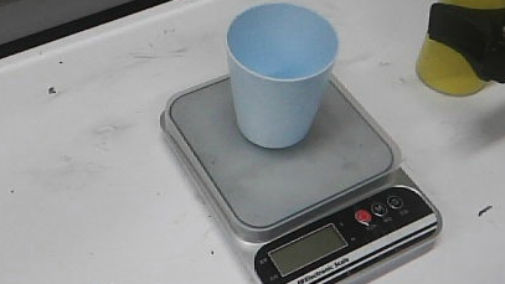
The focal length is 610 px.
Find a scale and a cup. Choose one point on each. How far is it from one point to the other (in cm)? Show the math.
Scale: pixel (323, 213), depth ≈ 43.8 cm
Cup: pixel (282, 44), depth ≈ 43.5 cm
Difference in the image plane ≈ 12.5 cm
Depth difference = 43.8 - 43.5 = 0.3 cm
Distance = √(difference in the image plane² + depth difference²) = √(12.5² + 0.3²) = 12.5 cm
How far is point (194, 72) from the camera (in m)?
0.552
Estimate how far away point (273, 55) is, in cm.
44.2
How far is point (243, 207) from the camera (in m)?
0.425
